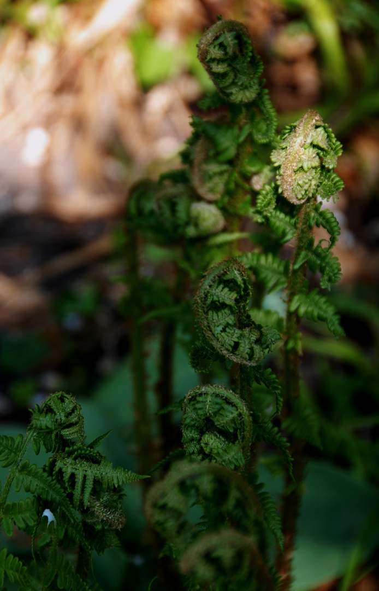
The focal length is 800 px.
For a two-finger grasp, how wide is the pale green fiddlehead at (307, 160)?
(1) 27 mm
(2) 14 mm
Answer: (1) 27 mm
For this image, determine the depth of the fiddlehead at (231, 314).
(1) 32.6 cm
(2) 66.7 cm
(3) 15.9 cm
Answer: (1) 32.6 cm
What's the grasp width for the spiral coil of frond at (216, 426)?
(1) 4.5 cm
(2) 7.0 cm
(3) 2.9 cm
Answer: (3) 2.9 cm
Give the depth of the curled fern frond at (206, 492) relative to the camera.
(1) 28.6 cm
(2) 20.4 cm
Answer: (1) 28.6 cm
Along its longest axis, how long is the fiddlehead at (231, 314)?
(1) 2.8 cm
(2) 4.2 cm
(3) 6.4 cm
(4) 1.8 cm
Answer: (2) 4.2 cm
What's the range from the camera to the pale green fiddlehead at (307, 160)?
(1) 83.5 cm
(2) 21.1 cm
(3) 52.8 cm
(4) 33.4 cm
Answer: (4) 33.4 cm
